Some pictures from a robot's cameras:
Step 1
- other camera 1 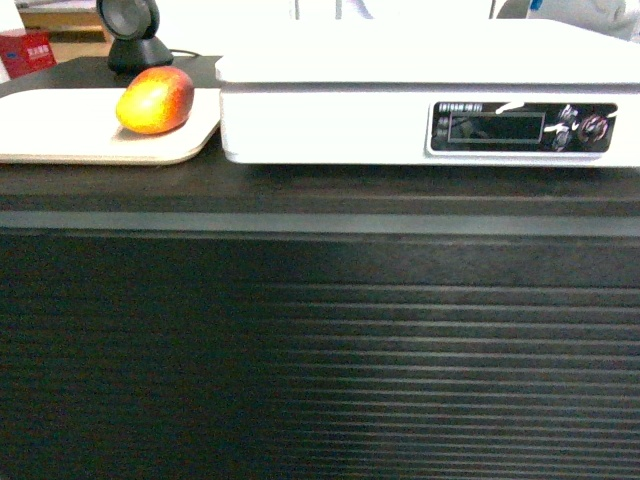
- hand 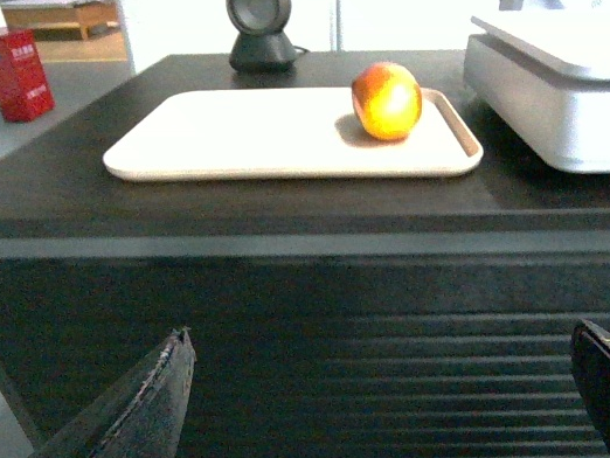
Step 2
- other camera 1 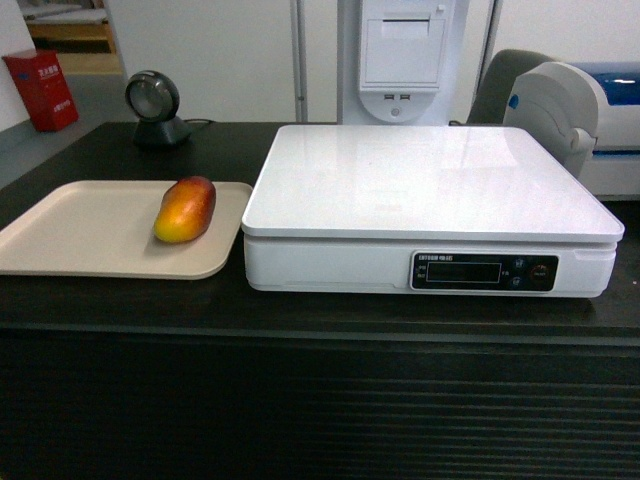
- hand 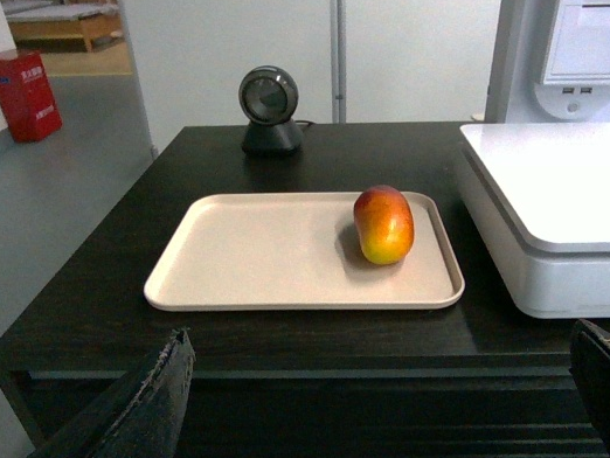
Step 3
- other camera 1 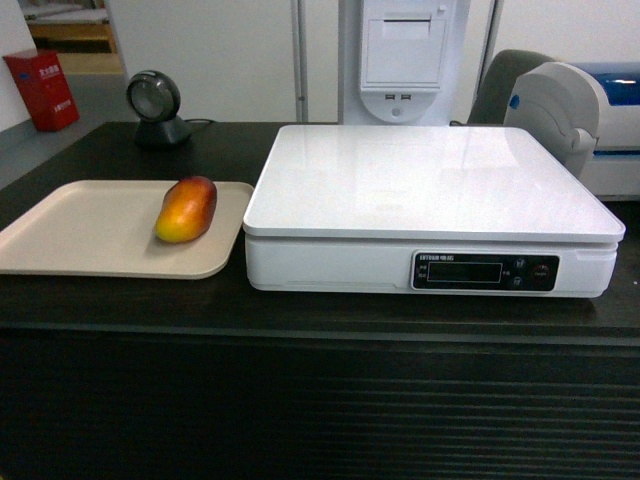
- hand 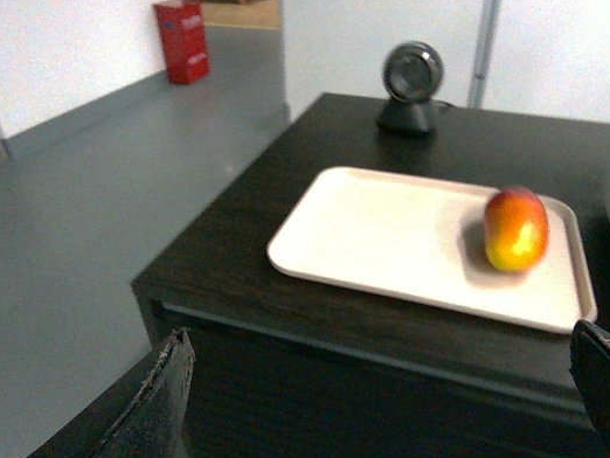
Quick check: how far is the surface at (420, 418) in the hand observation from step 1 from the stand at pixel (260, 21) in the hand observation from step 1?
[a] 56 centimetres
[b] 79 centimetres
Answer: [a]
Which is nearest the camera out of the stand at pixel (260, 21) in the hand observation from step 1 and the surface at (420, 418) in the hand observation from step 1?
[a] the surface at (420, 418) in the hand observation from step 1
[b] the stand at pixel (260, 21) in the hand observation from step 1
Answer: [a]
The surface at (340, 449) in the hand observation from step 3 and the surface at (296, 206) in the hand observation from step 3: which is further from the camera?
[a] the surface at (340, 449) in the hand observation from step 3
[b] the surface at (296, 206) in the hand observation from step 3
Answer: [b]
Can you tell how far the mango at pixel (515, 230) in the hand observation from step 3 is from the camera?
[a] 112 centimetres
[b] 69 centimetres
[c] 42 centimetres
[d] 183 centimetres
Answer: [c]
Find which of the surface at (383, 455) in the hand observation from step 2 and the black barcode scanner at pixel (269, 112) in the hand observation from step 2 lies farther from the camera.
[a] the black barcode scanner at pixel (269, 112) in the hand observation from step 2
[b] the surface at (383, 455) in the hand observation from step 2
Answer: [a]
